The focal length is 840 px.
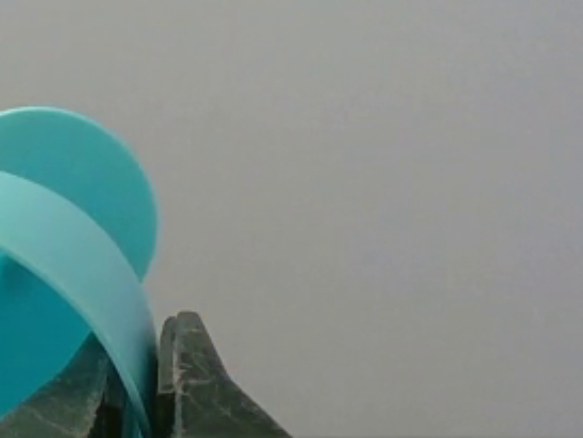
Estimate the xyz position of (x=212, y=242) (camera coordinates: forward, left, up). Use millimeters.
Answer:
(628, 60, -18)

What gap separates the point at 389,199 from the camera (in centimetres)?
60.4

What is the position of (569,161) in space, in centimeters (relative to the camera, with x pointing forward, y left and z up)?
(58.2, -18.2, 3.8)

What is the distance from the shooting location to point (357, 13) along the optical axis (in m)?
0.567

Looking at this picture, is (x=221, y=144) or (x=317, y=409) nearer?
(x=221, y=144)

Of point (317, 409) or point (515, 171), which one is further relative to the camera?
point (317, 409)

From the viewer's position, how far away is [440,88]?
0.577 meters

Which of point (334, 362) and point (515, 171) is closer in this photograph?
point (515, 171)

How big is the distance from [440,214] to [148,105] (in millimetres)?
221

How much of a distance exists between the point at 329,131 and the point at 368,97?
3.5 centimetres

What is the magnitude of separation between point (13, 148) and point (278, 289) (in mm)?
397

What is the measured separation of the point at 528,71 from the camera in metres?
0.567

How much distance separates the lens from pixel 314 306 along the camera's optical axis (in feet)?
2.083

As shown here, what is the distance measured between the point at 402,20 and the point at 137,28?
181 mm

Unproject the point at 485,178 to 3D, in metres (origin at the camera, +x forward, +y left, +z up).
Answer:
(0.592, -0.131, 0.028)

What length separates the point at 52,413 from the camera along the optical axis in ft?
0.315

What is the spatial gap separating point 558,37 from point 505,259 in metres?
0.154

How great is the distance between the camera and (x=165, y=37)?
0.584 meters

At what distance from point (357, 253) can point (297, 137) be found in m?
0.095

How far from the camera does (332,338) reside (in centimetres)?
64.1

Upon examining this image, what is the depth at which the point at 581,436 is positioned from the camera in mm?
643
